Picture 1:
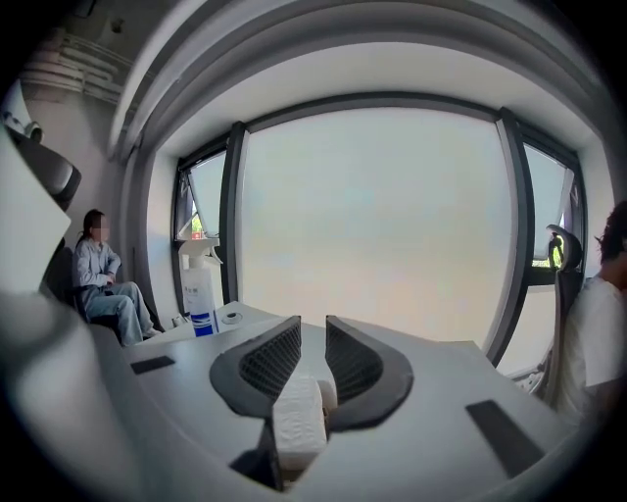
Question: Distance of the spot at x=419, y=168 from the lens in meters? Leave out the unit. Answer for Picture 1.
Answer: 0.535

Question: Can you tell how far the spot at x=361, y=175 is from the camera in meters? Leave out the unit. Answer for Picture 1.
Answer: 0.627

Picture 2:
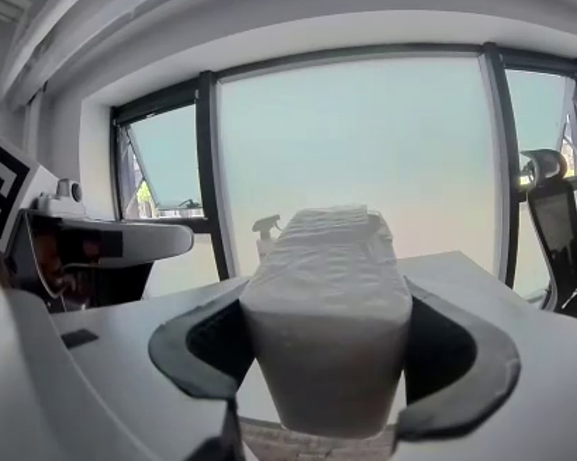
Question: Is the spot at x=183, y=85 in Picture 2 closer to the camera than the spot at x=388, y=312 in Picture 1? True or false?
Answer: False

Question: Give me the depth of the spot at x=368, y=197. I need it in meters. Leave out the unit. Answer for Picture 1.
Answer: 0.627

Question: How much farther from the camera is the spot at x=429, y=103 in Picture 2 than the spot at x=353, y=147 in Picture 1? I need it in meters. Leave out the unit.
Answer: 0.159

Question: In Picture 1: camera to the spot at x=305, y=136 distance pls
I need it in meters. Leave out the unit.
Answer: 0.702

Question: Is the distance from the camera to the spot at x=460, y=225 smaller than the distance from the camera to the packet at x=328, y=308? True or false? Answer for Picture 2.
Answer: False

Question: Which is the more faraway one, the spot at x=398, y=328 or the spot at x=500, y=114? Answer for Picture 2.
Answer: spot at x=500, y=114

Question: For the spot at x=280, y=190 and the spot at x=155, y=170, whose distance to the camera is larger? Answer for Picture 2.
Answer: spot at x=155, y=170

